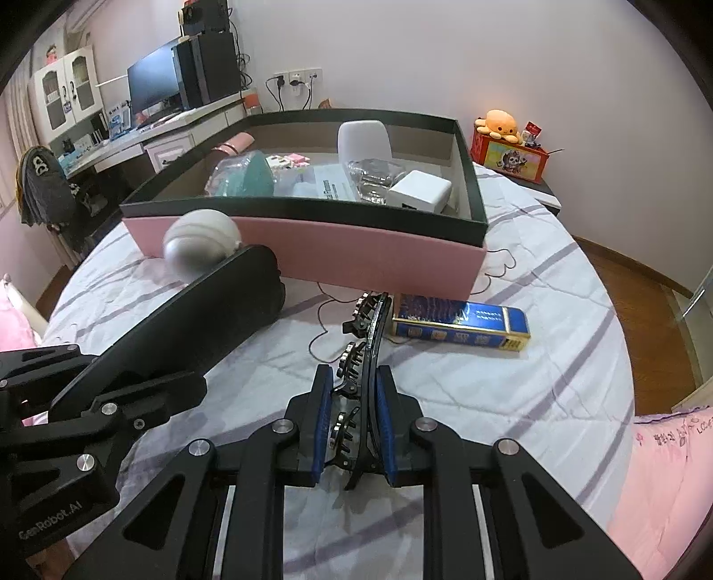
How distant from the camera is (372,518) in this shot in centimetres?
9.0

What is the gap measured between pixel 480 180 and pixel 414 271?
19.5cm

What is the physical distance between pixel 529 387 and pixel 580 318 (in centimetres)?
7.9

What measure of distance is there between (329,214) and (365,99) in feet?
4.258

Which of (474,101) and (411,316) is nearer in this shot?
(411,316)

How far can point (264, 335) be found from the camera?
0.151m

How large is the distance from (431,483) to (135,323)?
0.678 ft

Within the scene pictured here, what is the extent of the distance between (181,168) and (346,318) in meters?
0.244

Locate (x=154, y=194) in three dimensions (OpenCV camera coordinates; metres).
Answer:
(-0.192, -0.109, 0.201)

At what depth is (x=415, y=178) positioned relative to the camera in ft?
0.685

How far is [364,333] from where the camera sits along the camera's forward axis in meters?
0.129

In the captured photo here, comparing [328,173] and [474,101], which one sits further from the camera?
[474,101]

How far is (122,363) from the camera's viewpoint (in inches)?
3.21

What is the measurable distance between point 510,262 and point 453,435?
0.511 feet

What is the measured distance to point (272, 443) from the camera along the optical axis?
0.230 feet

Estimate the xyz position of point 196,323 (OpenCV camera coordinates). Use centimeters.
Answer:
(-7.0, 0.8, 11.0)

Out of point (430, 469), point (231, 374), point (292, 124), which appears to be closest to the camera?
point (430, 469)

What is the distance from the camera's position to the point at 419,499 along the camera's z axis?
94 mm

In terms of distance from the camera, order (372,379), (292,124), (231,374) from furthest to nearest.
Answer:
1. (292,124)
2. (231,374)
3. (372,379)

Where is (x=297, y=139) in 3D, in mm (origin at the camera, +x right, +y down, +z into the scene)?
(-71, -221, 314)

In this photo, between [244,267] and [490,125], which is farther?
[490,125]

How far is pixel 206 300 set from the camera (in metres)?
0.114

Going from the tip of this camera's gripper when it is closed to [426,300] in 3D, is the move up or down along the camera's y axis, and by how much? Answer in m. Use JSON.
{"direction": "up", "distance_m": 0.040}

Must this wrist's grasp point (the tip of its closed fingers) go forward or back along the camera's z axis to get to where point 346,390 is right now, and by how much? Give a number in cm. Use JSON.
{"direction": "back", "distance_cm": 2.0}

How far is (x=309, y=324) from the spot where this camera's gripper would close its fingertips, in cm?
4.4

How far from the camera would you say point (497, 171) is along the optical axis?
38.38 inches

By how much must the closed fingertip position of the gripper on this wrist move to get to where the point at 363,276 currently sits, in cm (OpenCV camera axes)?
(0.6, -5.3, 3.1)
